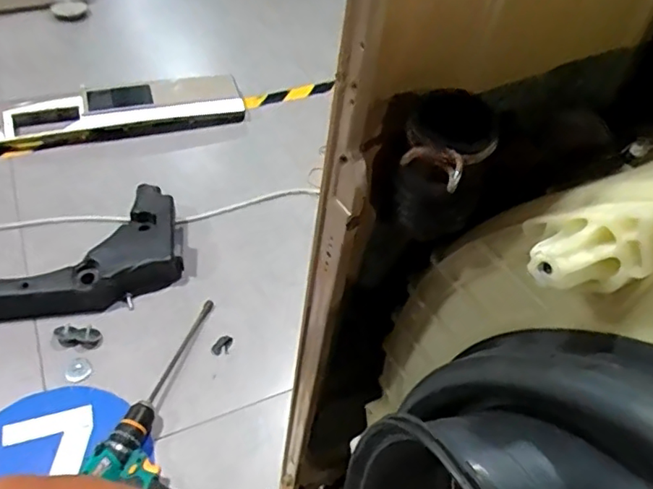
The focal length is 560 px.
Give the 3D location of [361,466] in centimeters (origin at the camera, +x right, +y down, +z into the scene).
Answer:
(2.1, 13.9, 35.2)

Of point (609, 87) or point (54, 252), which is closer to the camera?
point (609, 87)

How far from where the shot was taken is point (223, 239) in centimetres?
108.6

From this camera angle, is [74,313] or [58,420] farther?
[74,313]

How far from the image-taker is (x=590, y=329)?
0.957 ft

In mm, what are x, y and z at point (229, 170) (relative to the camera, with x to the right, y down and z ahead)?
(-238, -182, 1359)

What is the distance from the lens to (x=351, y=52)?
0.26 m

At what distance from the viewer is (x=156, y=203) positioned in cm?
106.1

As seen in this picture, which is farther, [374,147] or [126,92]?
[126,92]

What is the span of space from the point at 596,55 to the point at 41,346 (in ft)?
2.93

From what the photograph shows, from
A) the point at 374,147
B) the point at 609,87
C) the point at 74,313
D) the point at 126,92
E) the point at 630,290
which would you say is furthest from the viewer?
the point at 126,92

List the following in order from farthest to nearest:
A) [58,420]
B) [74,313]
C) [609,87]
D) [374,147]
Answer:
1. [74,313]
2. [58,420]
3. [609,87]
4. [374,147]

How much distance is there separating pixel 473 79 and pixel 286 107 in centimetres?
110.7

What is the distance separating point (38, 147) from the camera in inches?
47.42

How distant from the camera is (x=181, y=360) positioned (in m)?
0.93

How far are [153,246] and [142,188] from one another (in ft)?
0.45

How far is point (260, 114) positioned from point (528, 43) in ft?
3.54

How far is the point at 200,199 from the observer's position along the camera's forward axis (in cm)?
133.6

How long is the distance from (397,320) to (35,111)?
110.7 cm

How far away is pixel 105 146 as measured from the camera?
123.3 centimetres

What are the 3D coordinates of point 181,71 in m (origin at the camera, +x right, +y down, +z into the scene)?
(-0.488, -0.581, 1.851)

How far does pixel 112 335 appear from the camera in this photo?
0.95 meters

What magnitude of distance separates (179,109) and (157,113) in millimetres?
51
